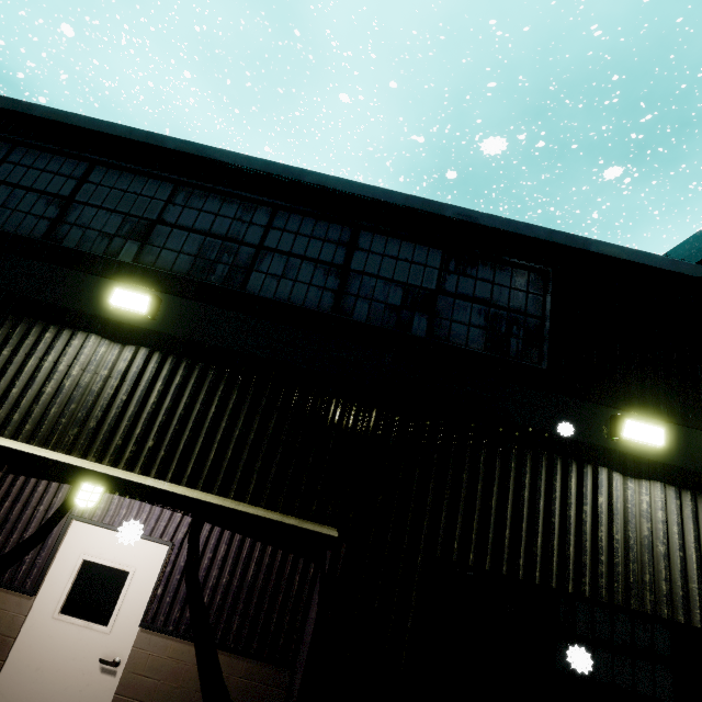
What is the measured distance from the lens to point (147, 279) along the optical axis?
14.1ft

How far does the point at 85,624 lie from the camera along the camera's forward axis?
473 centimetres

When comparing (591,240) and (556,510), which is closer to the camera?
(556,510)

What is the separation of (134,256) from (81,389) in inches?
71.6

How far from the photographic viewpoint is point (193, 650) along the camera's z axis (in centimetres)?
470

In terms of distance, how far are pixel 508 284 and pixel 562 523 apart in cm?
291

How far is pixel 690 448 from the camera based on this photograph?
398 centimetres

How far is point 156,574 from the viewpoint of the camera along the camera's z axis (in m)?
4.99

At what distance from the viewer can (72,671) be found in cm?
457

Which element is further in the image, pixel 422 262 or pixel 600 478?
pixel 422 262

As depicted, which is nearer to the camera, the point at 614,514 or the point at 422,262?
the point at 614,514

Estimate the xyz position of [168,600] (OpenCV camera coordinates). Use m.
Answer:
(-2.53, 3.46, 4.87)

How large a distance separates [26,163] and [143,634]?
6697 millimetres

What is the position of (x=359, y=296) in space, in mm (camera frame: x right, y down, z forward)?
(107, -704, 4551)

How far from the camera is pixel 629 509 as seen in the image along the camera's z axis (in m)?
3.72

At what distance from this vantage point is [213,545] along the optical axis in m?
5.12

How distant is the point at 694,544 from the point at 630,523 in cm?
68

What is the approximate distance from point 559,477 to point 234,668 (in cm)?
483

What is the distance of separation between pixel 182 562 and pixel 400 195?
600 centimetres

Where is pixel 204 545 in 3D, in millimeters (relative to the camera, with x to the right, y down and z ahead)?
(-2135, 2838, 5117)

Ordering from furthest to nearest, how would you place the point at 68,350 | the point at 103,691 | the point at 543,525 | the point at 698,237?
the point at 698,237, the point at 103,691, the point at 68,350, the point at 543,525

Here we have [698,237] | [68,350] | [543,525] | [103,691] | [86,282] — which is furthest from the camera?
[698,237]

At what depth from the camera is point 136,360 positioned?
3949 mm
